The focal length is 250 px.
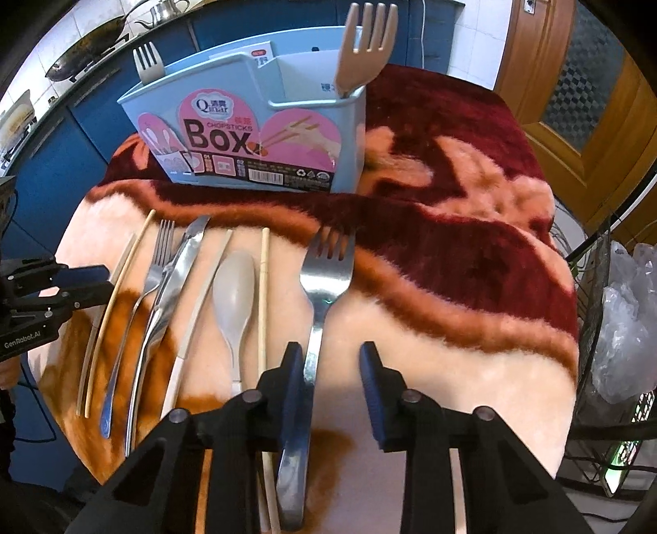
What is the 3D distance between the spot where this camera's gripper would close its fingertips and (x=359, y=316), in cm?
2.5

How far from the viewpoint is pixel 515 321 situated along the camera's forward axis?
0.12 m

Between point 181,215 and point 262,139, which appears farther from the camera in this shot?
point 181,215

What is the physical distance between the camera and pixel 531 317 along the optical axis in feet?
0.39

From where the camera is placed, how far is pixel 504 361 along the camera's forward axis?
0.11 meters

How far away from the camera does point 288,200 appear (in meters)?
0.17

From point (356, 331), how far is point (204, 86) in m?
0.16

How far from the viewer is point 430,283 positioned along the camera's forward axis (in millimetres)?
135

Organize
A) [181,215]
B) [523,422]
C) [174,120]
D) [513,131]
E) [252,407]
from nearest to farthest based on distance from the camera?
1. [252,407]
2. [523,422]
3. [174,120]
4. [181,215]
5. [513,131]

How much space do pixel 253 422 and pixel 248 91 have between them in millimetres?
151

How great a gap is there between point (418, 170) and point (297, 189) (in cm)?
10.0

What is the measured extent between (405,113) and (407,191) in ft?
0.35

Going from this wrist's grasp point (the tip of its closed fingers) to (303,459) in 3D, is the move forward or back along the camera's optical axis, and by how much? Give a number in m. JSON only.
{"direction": "back", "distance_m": 0.033}

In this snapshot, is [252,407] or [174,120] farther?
[174,120]

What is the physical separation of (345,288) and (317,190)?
0.278 ft

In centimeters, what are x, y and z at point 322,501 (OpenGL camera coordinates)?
(-0.4, -11.0, -9.3)

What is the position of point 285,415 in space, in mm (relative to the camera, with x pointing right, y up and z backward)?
(-15, -43, -75)

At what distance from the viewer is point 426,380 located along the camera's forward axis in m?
0.12

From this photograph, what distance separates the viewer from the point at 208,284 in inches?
5.71

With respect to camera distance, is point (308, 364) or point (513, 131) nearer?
point (308, 364)

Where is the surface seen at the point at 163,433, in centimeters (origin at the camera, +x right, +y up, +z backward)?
(-5.2, -4.6, -5.6)

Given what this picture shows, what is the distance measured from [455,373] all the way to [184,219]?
21.3 centimetres

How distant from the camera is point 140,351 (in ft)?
0.41

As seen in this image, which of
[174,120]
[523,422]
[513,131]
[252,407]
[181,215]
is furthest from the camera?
[513,131]

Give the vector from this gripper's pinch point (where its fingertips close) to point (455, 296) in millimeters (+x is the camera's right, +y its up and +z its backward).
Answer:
(70, 30, -1)

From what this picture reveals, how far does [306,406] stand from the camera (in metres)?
0.11

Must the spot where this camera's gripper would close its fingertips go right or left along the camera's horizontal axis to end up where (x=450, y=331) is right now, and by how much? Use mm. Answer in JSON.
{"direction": "right", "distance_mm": 64}
